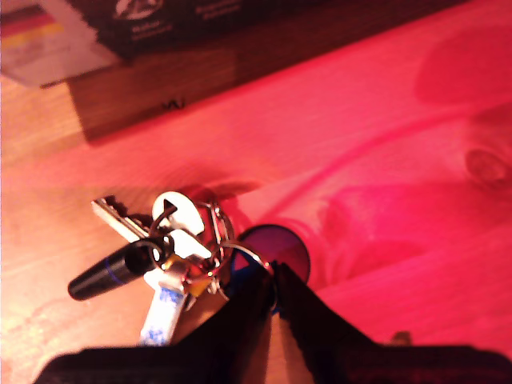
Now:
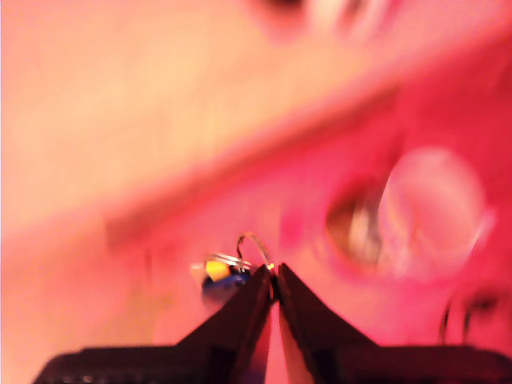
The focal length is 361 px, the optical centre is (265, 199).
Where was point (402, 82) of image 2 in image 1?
out of view
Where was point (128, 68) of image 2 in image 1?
out of view
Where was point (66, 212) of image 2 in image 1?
[7, 103]
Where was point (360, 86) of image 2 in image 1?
out of view
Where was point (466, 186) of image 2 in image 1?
out of view
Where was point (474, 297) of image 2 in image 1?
out of view
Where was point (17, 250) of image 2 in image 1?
out of view
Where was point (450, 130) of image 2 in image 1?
out of view
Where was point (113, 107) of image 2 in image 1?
out of view
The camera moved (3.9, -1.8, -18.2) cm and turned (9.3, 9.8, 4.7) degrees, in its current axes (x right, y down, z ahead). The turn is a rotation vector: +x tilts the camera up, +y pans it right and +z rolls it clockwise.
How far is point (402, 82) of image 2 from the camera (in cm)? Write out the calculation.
Match in image 1: out of view, so can't triangulate
Depth by eye ≈ 39.3 cm
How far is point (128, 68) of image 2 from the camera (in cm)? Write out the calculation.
Match in image 1: out of view, so can't triangulate
Depth by eye ≈ 35.1 cm
